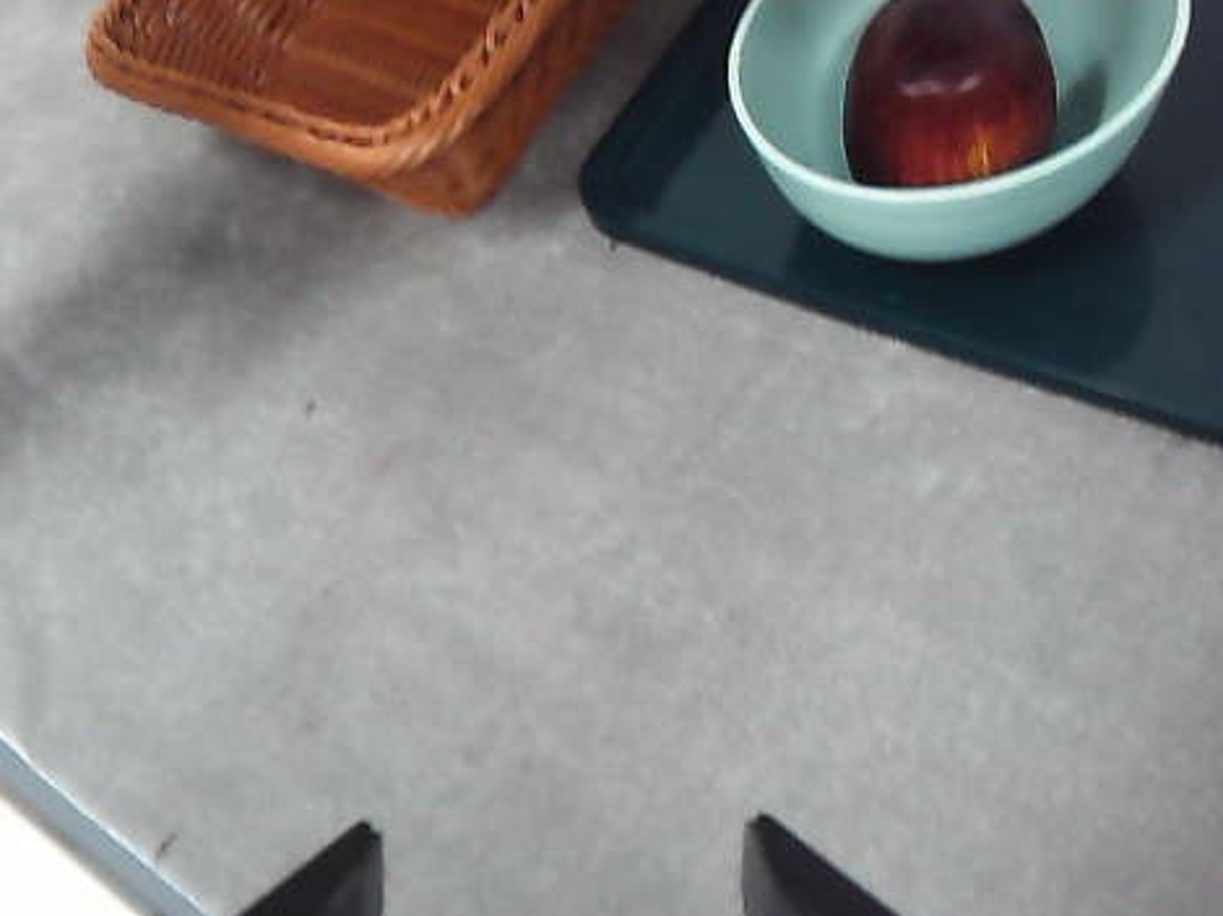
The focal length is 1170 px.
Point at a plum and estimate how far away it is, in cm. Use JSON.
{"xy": [951, 79], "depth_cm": 31.4}
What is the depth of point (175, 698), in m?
0.384
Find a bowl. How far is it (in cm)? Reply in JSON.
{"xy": [953, 219], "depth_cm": 30.8}
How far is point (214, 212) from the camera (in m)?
0.483
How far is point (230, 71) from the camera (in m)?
0.484
